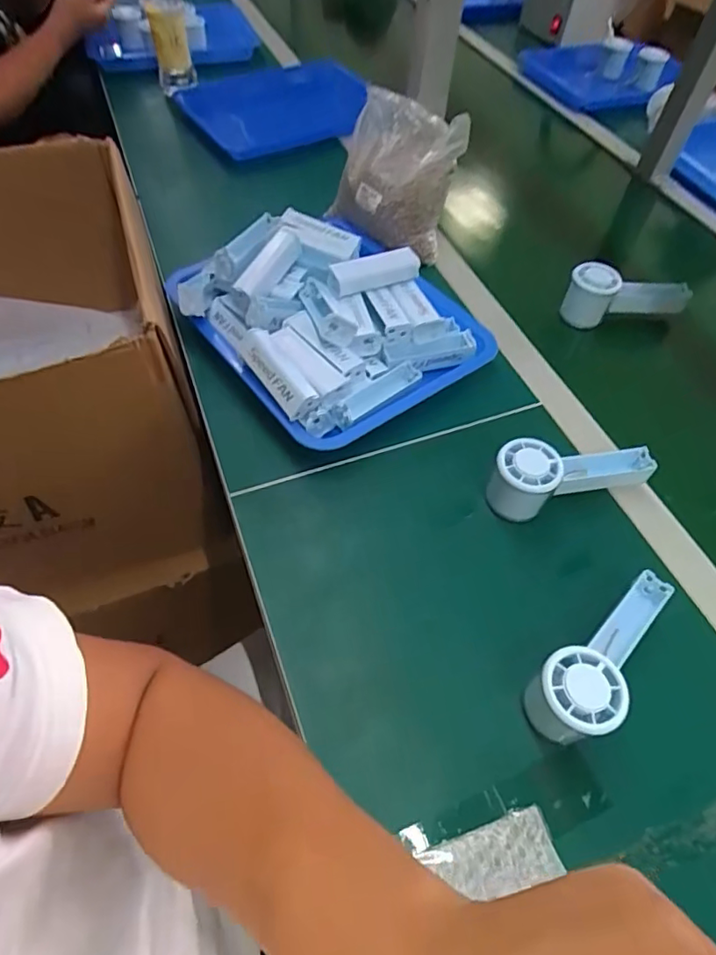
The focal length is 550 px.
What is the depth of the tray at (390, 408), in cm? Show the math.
Endpoints: (209, 345), (497, 345)
Real size ~ 31.7 cm
Size in the image = 497 - 209 = 288 px
Depth = focal length * real size / size in the image = 550 * 31.7 / 288 = 60.5 cm
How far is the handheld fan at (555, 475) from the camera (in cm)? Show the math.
Endpoints: (486, 502), (648, 449)
Real size ~ 15.9 cm
Size in the image = sqrt((648 - 486)**2 + (502 - 449)**2) = 170 px
Depth = focal length * real size / size in the image = 550 * 15.9 / 170 = 51.4 cm
